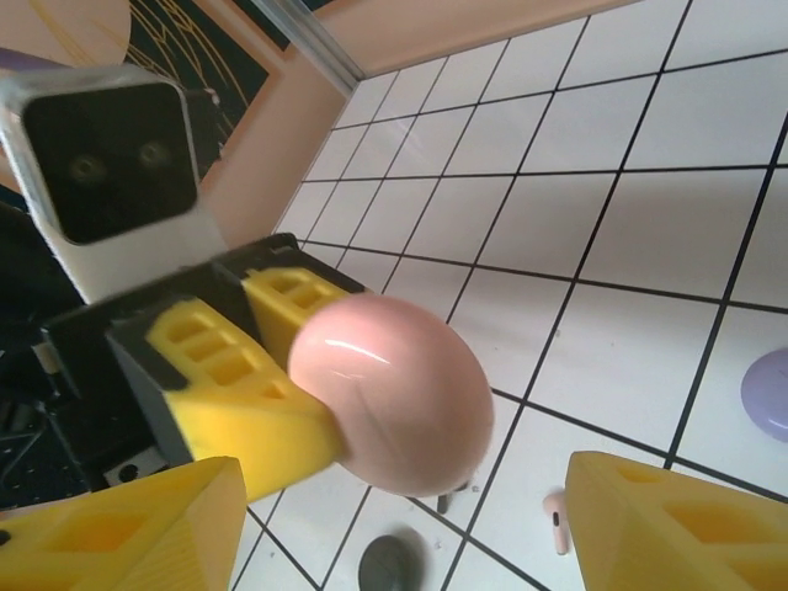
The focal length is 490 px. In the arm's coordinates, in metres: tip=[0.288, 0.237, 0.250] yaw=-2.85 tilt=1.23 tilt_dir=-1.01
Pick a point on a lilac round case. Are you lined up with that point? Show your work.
Lilac round case: at (768, 392)
Going straight down, the gripper lands at: (452, 500)
Offset right in the picture ≈ 0.069 m
Offset up in the picture ≈ 0.085 m
Picture right, in the arm's axes = (cos(yaw), sin(yaw)) = (cos(-2.85), sin(-2.85)) = (-0.958, -0.287)
Picture up, in the arm's axes = (-sin(yaw), cos(yaw)) = (0.287, -0.958)
Move = offset right × picture right + offset up × picture up = 0.069 × (-0.958, -0.287) + 0.085 × (0.287, -0.958) = (-0.042, -0.101) m
Goal = tip + move = (0.288, 0.237) + (-0.042, -0.101) = (0.246, 0.136) m
Distance to move = √((-0.042)² + (-0.101)²) = 0.109 m
Lined up (within 0.02 m)? 0.109 ≥ 0.02, so no
